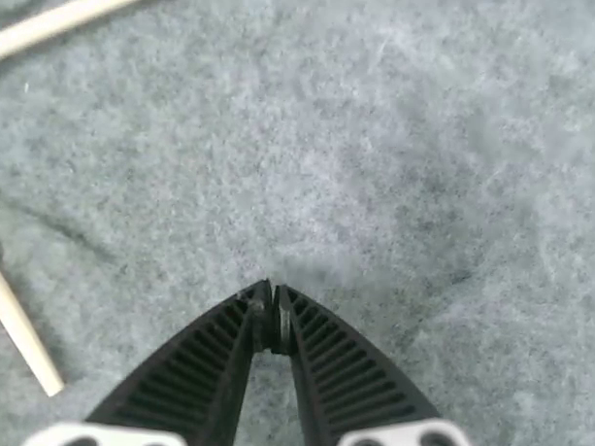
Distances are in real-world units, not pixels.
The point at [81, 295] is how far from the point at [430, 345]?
4.5 inches
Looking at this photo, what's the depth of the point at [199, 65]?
6.1 inches
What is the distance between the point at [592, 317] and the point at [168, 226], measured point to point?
6.3 inches
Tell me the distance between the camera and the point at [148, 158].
5.8 inches
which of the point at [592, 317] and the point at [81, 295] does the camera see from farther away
the point at [592, 317]
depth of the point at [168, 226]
5.7 inches
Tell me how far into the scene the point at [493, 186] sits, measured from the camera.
6.6 inches
